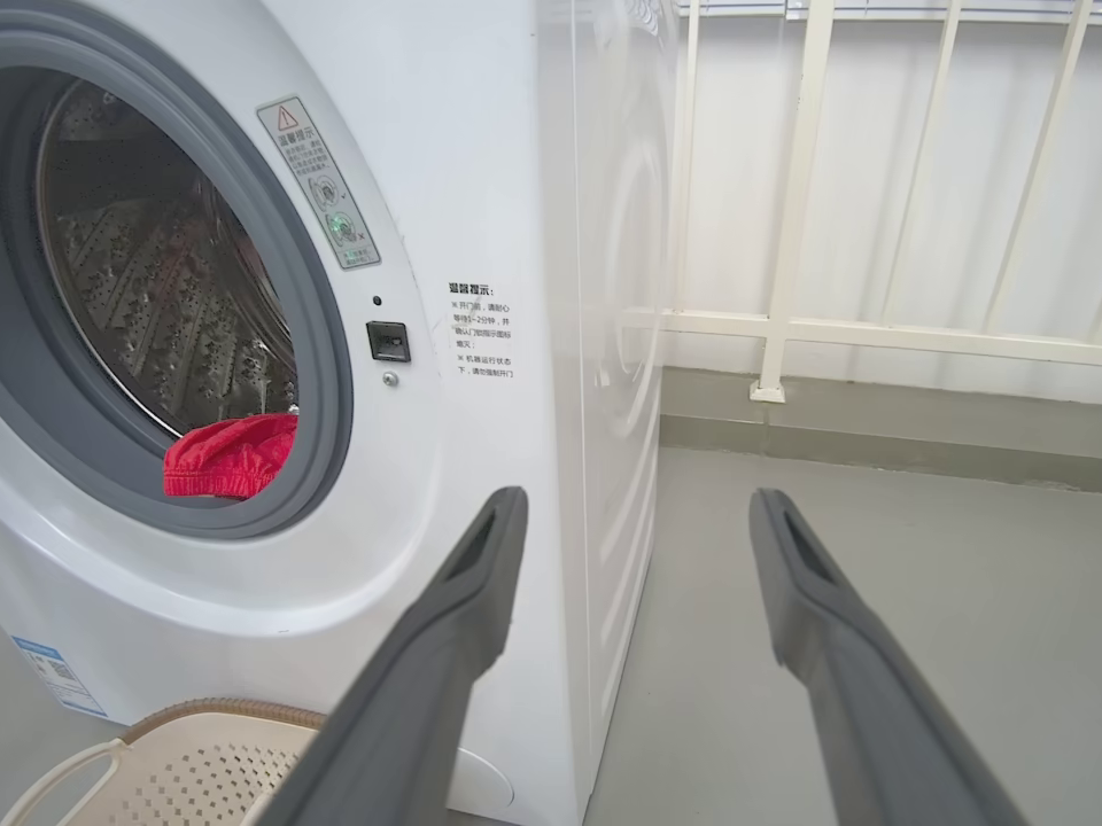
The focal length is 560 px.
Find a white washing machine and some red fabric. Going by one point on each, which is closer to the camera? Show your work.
White washing machine: at (277, 204), depth ~ 29.1 cm
Red fabric: at (225, 460), depth ~ 40.2 cm
Depths: 29.1 < 40.2
Closer: white washing machine
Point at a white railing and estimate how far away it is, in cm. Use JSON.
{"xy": [771, 325], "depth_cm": 122.6}
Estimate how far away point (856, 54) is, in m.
1.035
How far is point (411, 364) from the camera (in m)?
0.320
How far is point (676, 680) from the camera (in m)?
0.698
